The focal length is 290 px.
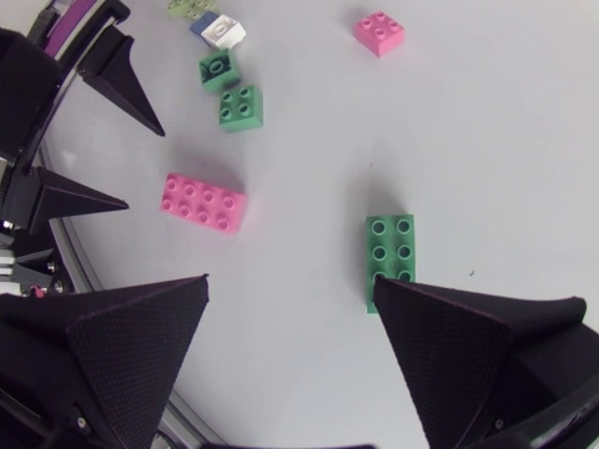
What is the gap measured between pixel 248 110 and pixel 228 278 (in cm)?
13.2

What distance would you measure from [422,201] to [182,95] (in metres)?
0.242

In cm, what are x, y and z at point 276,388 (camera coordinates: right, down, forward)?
(-1.8, 13.3, 20.2)

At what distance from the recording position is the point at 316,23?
22.0cm

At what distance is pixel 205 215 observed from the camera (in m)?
0.204

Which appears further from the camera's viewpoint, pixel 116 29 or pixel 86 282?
pixel 86 282

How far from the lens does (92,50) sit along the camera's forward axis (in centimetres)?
10.3

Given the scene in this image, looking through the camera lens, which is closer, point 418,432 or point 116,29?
point 116,29

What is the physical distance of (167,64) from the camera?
0.857 feet

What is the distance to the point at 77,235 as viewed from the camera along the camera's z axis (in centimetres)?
27.7

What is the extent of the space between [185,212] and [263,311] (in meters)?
0.096

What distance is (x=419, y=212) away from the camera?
187mm

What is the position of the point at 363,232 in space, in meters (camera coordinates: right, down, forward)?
(0.045, 0.006, 0.197)

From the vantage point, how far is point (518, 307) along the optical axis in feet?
0.174

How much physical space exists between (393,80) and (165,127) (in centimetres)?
21.7

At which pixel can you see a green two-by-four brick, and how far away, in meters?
(388, 255), 0.172 meters

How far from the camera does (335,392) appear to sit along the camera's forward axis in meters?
0.191

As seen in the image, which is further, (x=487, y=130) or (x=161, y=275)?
(x=161, y=275)
